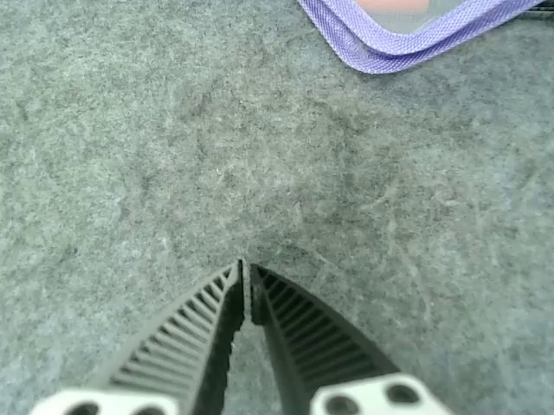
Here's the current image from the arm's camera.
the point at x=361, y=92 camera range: 19.6 cm.
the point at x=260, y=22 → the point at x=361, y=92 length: 6.8 cm.
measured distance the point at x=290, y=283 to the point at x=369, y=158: 8.7 cm.
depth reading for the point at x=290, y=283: 12.1 cm.
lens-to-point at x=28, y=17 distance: 21.3 cm.
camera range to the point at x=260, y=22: 21.2 cm.
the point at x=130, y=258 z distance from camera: 16.6 cm.
